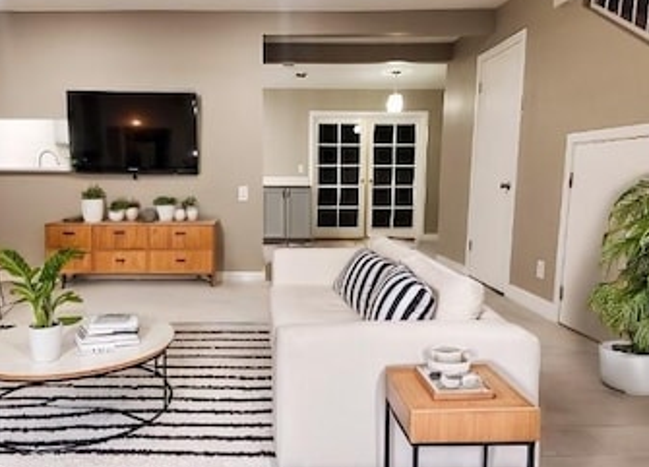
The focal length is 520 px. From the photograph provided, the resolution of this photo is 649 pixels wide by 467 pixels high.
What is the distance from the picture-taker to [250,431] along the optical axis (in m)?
2.24

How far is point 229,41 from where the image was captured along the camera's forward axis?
15.7 feet

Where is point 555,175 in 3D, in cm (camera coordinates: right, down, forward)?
(162, -43, 418)

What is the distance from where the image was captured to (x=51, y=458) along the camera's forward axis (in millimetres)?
1900

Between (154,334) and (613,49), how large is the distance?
3291 millimetres

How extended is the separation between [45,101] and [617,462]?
16.1 feet

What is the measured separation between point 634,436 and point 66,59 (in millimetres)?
4944

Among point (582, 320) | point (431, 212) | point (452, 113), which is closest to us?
point (582, 320)

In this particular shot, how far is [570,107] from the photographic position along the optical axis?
400 centimetres

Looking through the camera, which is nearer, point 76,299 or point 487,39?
point 76,299

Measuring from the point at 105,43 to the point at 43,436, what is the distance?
3.79 meters

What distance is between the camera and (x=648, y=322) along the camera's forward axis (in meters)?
2.87

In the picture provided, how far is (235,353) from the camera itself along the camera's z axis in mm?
3146

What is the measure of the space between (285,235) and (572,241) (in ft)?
14.6

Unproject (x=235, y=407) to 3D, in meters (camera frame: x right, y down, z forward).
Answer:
(-0.45, 0.83, 2.44)

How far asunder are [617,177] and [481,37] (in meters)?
2.42

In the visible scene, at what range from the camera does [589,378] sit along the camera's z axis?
3.13 m

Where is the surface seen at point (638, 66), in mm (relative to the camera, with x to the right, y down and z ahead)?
(1776, -982, 3425)

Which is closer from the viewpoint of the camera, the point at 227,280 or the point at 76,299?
the point at 76,299

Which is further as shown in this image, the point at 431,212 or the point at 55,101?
the point at 431,212

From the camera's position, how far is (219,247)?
5017 mm

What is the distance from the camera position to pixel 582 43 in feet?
12.8

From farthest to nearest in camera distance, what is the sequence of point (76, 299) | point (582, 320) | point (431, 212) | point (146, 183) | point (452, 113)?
point (431, 212)
point (452, 113)
point (146, 183)
point (582, 320)
point (76, 299)
